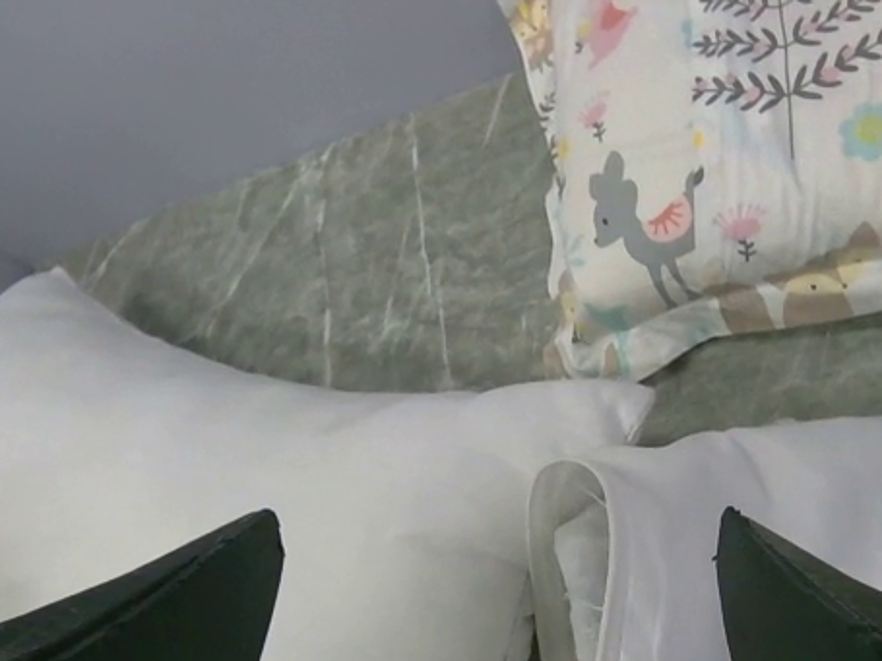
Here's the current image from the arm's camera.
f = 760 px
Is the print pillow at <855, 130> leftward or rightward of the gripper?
right

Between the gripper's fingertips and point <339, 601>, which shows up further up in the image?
the gripper's fingertips

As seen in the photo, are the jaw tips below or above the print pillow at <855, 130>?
below

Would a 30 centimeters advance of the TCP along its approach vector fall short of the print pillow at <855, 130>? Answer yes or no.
no

